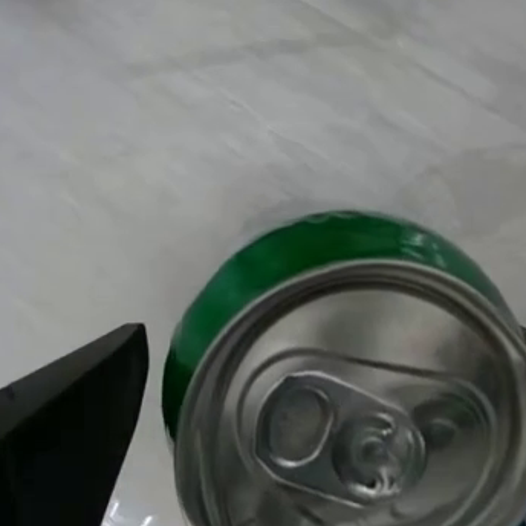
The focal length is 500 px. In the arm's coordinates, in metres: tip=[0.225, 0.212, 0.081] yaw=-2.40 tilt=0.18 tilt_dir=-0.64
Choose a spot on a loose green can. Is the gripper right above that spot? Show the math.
Loose green can: pixel (360, 395)
Going straight down, the gripper lands at: (327, 350)
Gap right in the picture ≈ 0.003 m
Gap up in the picture ≈ 0.004 m
Picture right, in the arm's axes = (cos(yaw), sin(yaw)) = (cos(-2.40), sin(-2.40)) = (-0.737, -0.675)
Picture up, in the arm's axes = (-sin(yaw), cos(yaw)) = (0.675, -0.737)
Move = gap right × picture right + gap up × picture up = 0.003 × (-0.737, -0.675) + 0.004 × (0.675, -0.737) = (0.000, -0.005) m
Target = tip + move = (0.225, 0.212) + (0.000, -0.005) = (0.225, 0.207) m
Distance to move = √(0.000² + (-0.005)²) = 0.005 m
Lined up (within 0.02 m)? 0.005 < 0.02, so yes
